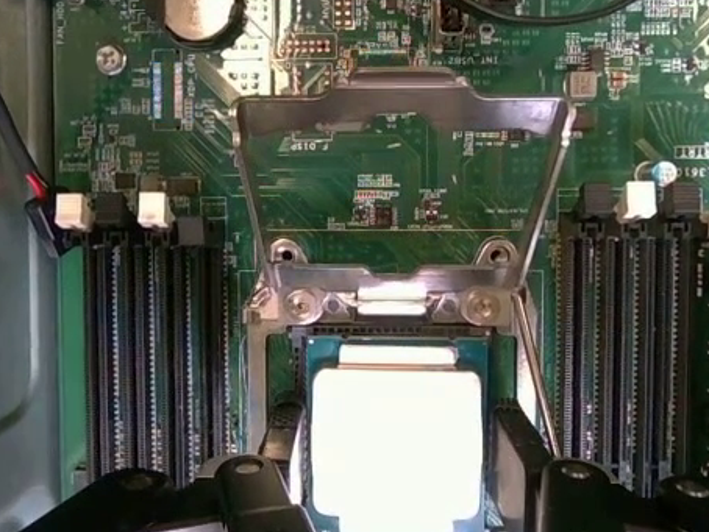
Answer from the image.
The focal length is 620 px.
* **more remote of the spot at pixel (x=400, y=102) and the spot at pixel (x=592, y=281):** spot at pixel (x=592, y=281)
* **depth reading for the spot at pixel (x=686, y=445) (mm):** 159
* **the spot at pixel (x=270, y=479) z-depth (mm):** 102
